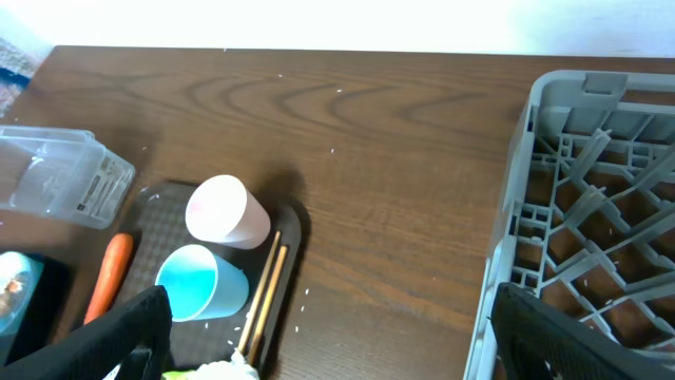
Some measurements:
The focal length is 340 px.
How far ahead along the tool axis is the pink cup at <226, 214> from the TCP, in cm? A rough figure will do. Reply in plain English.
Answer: 26cm along the approach axis.
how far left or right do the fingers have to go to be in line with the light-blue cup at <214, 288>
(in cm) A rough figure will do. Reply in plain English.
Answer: My estimate is 12cm to the left.
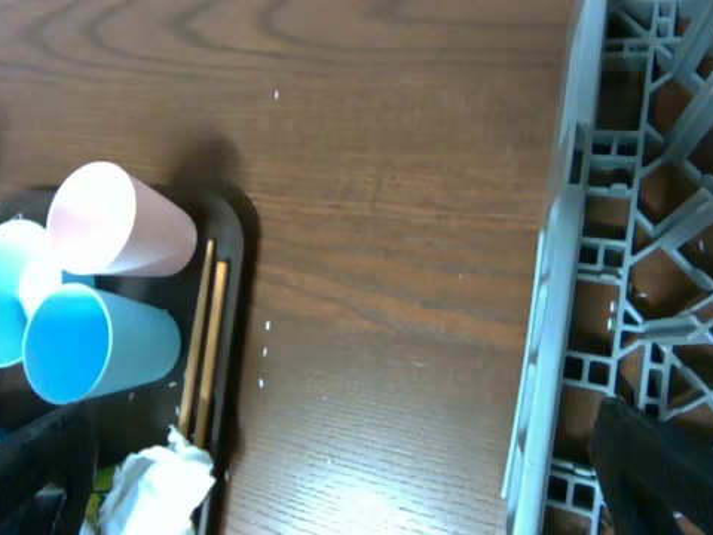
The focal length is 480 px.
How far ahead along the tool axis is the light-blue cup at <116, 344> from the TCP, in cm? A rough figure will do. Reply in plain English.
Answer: 18cm along the approach axis.
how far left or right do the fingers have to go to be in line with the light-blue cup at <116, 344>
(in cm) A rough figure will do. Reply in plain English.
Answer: My estimate is 15cm to the left.
